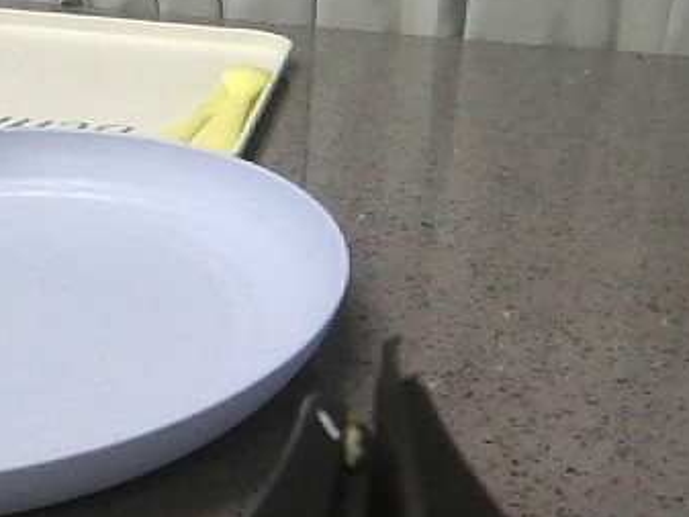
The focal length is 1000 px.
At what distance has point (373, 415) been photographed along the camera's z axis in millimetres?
106

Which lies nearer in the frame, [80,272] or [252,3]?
[80,272]

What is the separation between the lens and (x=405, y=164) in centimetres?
49.1

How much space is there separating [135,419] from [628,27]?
0.563 m

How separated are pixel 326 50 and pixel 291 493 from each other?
2.026ft

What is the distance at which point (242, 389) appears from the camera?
0.246 metres

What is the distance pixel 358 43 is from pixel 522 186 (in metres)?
0.277

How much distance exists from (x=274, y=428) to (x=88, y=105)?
0.987ft

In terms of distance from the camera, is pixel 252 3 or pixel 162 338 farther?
pixel 252 3

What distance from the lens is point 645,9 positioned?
2.360ft

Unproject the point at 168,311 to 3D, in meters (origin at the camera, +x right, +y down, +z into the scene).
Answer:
(-0.059, 0.018, 0.340)

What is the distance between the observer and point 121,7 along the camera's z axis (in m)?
0.760

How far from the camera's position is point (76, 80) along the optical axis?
0.575 metres

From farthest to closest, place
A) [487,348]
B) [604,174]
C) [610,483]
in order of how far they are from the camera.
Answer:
[604,174]
[487,348]
[610,483]

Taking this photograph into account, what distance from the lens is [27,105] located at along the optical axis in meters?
0.528

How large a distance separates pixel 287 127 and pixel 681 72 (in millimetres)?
310

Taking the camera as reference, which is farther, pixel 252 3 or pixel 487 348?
pixel 252 3

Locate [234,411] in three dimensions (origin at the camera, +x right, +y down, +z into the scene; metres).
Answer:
(-0.027, 0.037, 0.249)

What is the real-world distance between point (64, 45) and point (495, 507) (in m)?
0.601

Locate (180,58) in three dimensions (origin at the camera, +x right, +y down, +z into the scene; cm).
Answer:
(-10.3, -12.6, 62.8)

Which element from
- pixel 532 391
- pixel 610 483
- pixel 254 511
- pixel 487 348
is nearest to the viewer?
pixel 254 511

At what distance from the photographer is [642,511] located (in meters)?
0.265

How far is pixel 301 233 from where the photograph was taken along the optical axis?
1.142 feet
